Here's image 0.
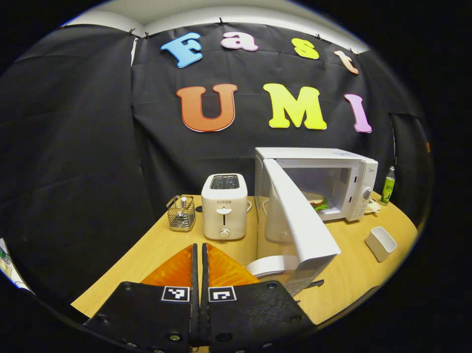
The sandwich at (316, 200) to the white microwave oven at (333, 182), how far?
Approximately 13.0 centimeters.
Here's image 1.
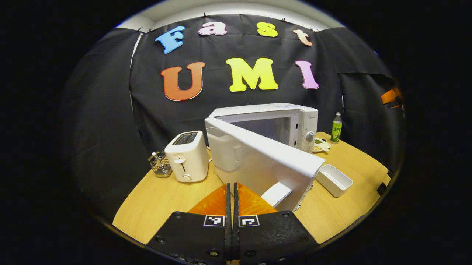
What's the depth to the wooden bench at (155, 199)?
Estimated at 27.2 centimeters.
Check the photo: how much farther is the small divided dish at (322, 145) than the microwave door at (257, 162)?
36.3 centimeters farther.
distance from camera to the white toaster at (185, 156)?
Looks like 33.8 centimeters.
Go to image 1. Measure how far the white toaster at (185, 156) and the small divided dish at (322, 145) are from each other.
Around 65.6 centimeters, point to point.
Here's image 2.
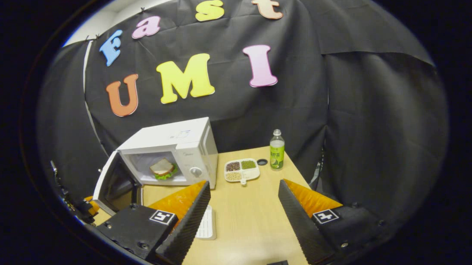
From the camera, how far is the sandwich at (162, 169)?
Close to 55.9 centimeters.
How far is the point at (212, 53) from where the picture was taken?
Roughly 69.4 centimeters.
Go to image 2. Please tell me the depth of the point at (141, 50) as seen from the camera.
That's 59.4 centimeters.
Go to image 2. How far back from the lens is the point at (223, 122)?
Around 84.7 centimeters.
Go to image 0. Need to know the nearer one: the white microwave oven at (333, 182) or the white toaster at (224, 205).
The white toaster is closer.
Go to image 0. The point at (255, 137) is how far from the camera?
75.0 centimeters or so.
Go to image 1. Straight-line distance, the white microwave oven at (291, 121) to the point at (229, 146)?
28.6 centimeters or so.
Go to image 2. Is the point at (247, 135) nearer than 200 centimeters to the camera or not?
Yes
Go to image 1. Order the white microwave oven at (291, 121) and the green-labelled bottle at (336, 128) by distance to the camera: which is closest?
It's the white microwave oven.
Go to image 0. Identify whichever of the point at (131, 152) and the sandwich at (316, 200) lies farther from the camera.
The point at (131, 152), it's more distant.
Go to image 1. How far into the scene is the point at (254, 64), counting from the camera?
The camera is 68.4 centimeters from the point at (254, 64).
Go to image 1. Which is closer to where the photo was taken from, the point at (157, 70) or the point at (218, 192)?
The point at (218, 192), it seems.
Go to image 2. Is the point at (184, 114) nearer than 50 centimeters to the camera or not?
No
